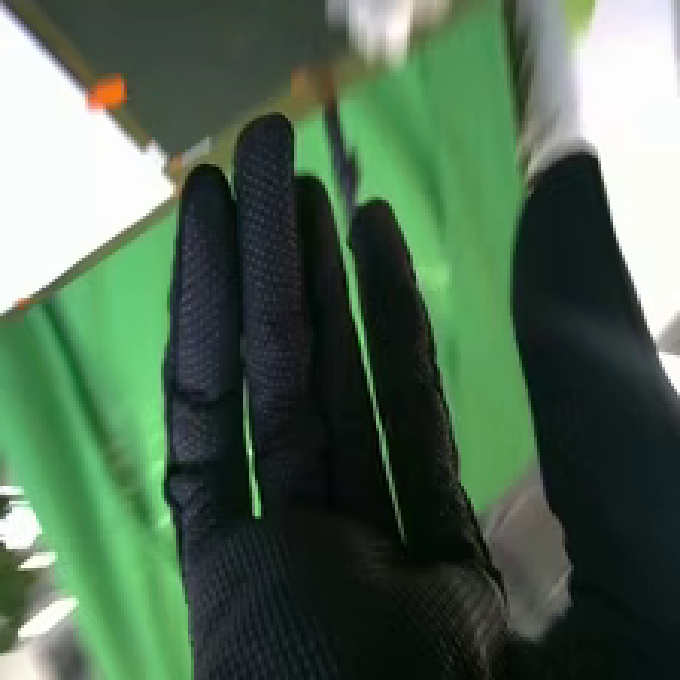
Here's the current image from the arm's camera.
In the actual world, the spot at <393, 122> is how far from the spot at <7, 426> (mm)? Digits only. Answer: 1411
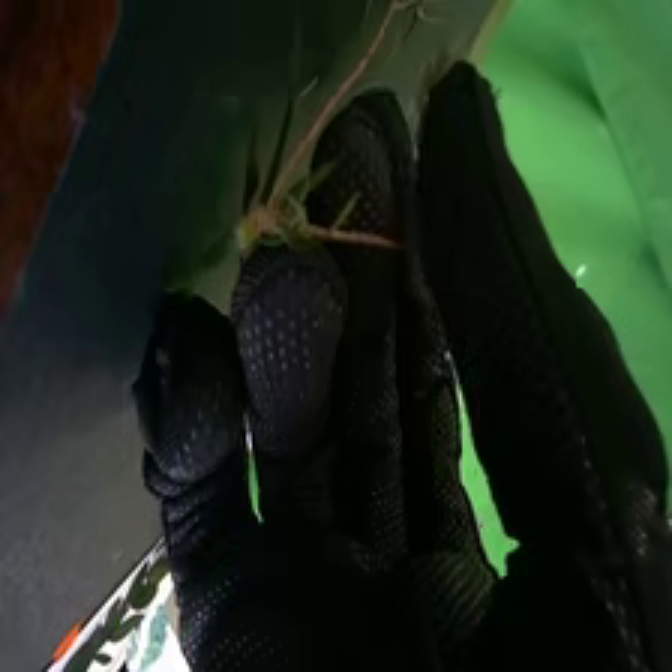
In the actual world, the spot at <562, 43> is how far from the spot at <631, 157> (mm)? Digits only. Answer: 303
